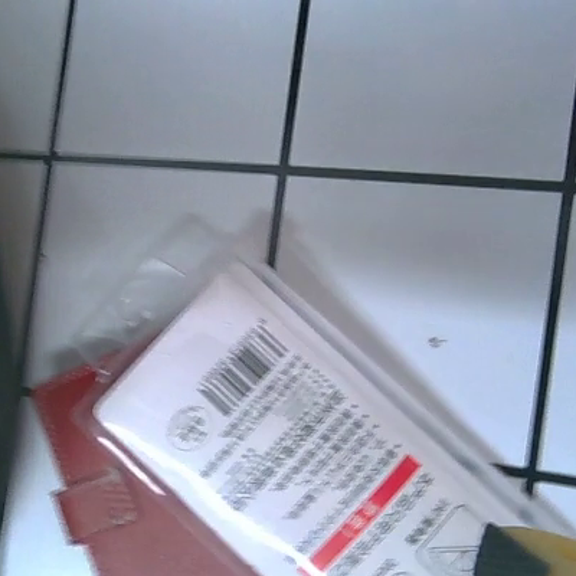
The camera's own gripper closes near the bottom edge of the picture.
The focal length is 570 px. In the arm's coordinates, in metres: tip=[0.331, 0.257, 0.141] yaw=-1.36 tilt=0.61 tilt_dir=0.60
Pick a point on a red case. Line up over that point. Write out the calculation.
Red case: pixel (169, 575)
Where the gripper would land: (303, 479)
Offset right in the picture ≈ -0.052 m
Offset up in the picture ≈ -0.036 m
Picture right, in the arm's axes = (cos(yaw), sin(yaw)) = (cos(-1.36), sin(-1.36)) = (0.209, -0.978)
Picture up, in the arm's axes = (-sin(yaw), cos(yaw)) = (0.978, 0.209)
Move = offset right · picture right + offset up · picture up = -0.052 · (0.209, -0.978) + (-0.036) · (0.978, 0.209) = (-0.046, 0.043) m
Target = tip + move = (0.331, 0.257) + (-0.046, 0.043) = (0.285, 0.300) m
Distance to move = √((-0.046)² + 0.043²) = 0.063 m
Already lined up (within 0.02 m)? 0.063 ≥ 0.02, so no
